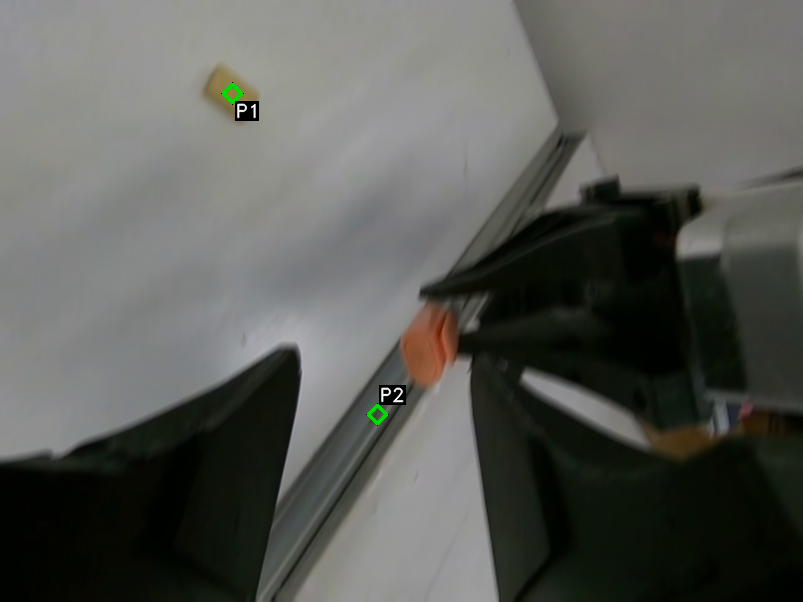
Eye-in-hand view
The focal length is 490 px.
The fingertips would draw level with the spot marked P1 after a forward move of 25 centimetres.
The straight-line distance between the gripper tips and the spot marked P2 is 31 centimetres.
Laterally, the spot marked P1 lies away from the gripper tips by 11 centimetres left.
